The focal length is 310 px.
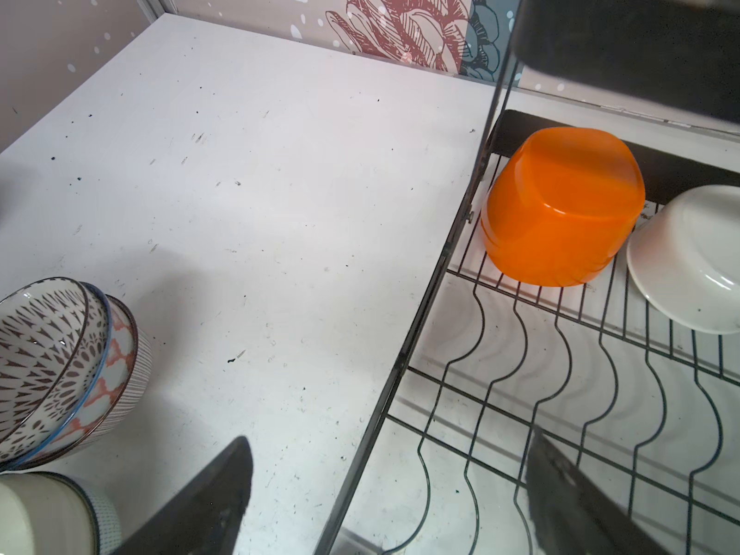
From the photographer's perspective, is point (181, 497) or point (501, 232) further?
point (501, 232)

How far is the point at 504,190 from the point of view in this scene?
0.822ft

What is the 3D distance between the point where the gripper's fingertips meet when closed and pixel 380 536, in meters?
0.181

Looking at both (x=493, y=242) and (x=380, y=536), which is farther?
(x=493, y=242)

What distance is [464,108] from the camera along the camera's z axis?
1.304 ft

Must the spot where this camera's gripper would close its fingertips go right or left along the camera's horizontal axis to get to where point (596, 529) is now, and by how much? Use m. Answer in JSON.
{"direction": "right", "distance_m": 0.039}

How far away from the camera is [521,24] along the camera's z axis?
0.224ft

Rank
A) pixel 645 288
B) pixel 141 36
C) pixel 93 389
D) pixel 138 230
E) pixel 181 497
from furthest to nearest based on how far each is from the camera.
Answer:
1. pixel 141 36
2. pixel 138 230
3. pixel 645 288
4. pixel 93 389
5. pixel 181 497

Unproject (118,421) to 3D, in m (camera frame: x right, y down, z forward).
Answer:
(-0.181, 0.097, 0.239)

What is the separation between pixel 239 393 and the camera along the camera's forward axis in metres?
0.279

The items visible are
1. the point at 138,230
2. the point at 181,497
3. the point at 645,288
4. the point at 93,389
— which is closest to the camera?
the point at 181,497

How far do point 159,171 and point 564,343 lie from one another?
18.87 inches

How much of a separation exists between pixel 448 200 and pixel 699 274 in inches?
8.40

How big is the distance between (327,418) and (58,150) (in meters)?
0.480

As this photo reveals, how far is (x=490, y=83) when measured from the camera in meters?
0.447

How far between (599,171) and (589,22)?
0.202 metres

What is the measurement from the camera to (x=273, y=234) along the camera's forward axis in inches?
13.50

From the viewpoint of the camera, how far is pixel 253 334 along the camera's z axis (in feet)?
0.981

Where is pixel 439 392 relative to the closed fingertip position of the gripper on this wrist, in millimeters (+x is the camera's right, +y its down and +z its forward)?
(53, 40, 163)

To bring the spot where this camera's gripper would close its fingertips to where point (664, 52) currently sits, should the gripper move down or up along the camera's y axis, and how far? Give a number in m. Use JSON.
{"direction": "up", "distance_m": 0.090}

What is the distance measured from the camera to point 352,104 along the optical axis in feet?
1.373

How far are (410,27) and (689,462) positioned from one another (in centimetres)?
54.6

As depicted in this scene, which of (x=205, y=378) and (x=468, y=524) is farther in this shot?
(x=205, y=378)

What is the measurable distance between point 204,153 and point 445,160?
300 millimetres

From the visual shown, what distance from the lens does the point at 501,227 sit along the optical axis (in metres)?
0.256

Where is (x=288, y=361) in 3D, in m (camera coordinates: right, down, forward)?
(-0.072, 0.070, 0.285)

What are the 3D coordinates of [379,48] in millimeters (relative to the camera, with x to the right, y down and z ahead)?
(16, -335, 482)
